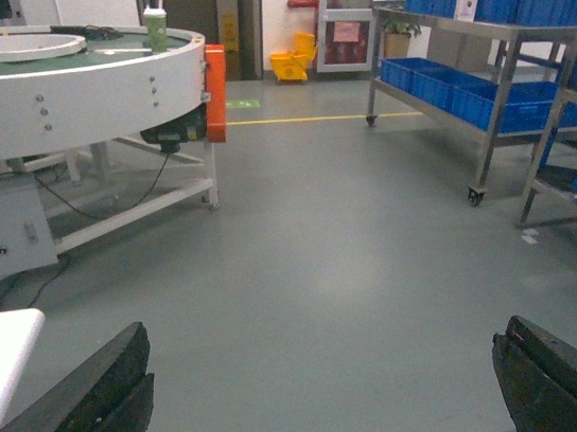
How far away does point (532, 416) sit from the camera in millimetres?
89

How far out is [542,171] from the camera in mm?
2036

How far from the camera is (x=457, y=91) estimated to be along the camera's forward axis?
2.480 meters

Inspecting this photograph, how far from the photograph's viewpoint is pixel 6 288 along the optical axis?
1.735 metres

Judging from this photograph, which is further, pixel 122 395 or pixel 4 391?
pixel 4 391

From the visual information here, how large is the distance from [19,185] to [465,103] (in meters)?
2.204

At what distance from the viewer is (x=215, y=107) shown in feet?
6.397

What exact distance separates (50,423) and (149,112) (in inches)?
64.09

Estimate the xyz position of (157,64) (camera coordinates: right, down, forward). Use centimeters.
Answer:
(-47.1, -54.8, 155.9)

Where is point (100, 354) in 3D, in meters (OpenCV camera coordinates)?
(-0.037, 0.027, 0.083)

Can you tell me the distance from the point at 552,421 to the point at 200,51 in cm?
198.7

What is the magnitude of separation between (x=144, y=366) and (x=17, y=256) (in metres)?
1.692

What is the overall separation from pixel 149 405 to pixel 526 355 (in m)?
0.086

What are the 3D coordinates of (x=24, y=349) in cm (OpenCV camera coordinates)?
(-27.5, 14.1, 44.1)

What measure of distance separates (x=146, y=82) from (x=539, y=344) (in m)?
1.631

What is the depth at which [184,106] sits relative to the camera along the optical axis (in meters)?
1.743

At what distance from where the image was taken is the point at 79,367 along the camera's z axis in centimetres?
7.8

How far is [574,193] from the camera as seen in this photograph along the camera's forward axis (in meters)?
1.949

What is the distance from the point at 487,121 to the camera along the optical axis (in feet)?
7.443
